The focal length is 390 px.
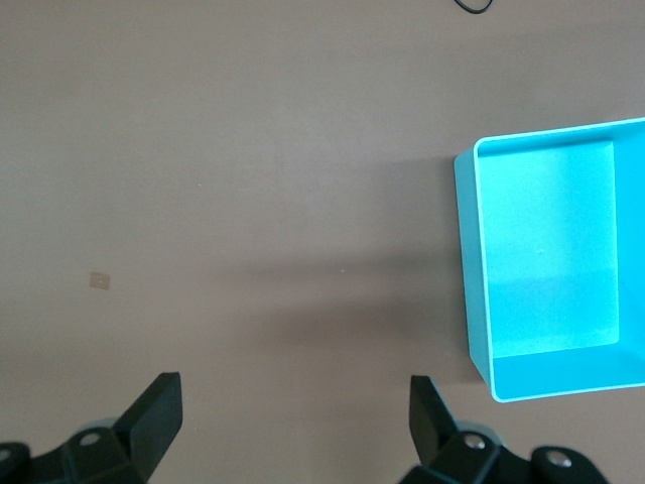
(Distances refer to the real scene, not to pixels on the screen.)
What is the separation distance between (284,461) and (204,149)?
0.48 metres

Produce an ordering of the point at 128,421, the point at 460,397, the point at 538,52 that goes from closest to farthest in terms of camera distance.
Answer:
the point at 128,421
the point at 538,52
the point at 460,397

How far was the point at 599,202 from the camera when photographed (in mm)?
542

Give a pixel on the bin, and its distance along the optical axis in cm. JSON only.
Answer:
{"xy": [544, 253], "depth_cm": 55.2}

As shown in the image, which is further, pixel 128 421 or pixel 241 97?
pixel 241 97

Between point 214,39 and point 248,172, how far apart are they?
0.18 m

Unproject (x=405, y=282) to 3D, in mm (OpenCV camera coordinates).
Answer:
(116, 56, 561)

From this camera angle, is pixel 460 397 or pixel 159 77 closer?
pixel 159 77

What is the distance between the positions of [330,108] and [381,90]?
0.07m

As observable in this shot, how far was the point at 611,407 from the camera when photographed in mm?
580

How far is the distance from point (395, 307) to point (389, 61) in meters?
0.34

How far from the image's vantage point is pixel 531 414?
582mm

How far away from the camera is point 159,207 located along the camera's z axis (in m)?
0.55

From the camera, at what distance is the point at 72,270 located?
0.57 m

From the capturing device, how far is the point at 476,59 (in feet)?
1.72

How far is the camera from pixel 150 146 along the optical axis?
543mm

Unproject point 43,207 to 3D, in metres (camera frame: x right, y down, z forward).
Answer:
(-0.404, -0.052, 0.555)

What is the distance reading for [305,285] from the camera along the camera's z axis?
56.4cm
